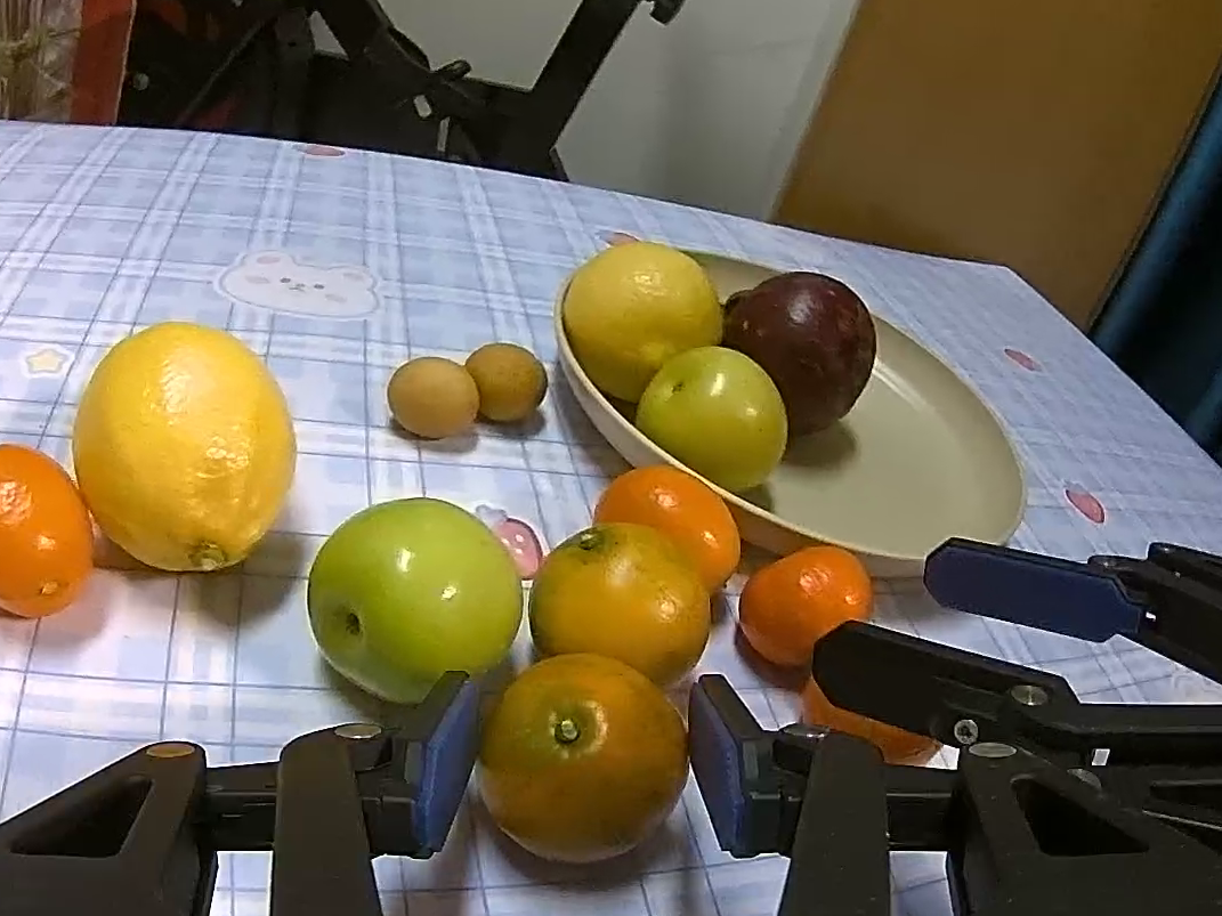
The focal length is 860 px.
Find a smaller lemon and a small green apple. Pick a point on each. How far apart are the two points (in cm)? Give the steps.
Smaller lemon: pixel (641, 319), depth ≈ 26.8 cm
Small green apple: pixel (712, 414), depth ≈ 24.5 cm
Difference across the image ≈ 3.7 cm
Depth difference = 26.8 - 24.5 = 2.3 cm
Straight-line distance = √(difference across the image² + depth difference²) = √(3.7² + 2.3²) = 4.4 cm
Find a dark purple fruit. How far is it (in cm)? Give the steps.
Location: (802, 348)
Edge pixels: (764, 280), (850, 411)
Size in the image = √((850 - 764)² + (411 - 280)²) = 157 px
Actual size ≈ 5.5 cm
Distance = focal length · actual size / size in the image = 860 · 5.5 / 157 = 30.1 cm
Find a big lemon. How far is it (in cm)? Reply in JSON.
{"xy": [181, 443], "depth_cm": 16.7}
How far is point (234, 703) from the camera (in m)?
0.172
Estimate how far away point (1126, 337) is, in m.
0.652
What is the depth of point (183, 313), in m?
0.277
